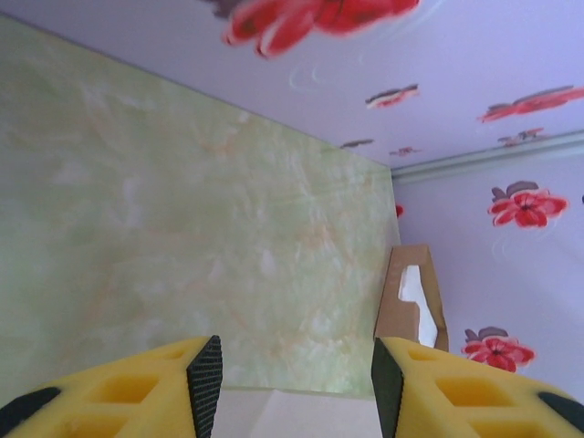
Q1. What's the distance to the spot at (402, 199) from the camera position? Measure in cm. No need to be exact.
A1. Somewhere near 74 cm.

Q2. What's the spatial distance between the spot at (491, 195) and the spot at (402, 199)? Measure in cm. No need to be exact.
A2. Close to 16 cm.

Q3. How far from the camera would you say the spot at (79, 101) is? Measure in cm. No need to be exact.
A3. Maybe 16 cm.

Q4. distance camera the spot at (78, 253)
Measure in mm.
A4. 148 mm from the camera.

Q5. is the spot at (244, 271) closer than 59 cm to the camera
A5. yes

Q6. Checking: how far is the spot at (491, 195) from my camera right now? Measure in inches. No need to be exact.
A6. Roughly 26 in from the viewpoint.

